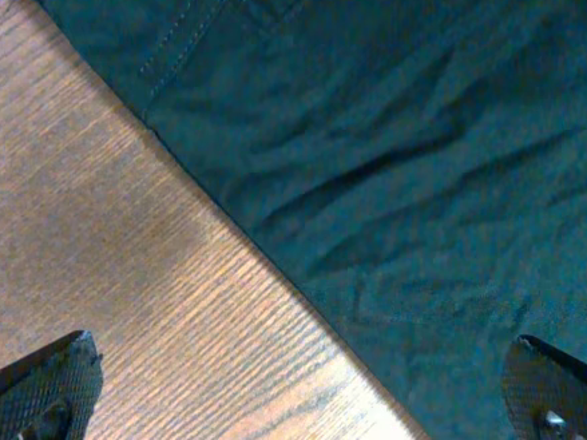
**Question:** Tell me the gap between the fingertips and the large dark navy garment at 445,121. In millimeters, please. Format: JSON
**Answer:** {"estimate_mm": 149}

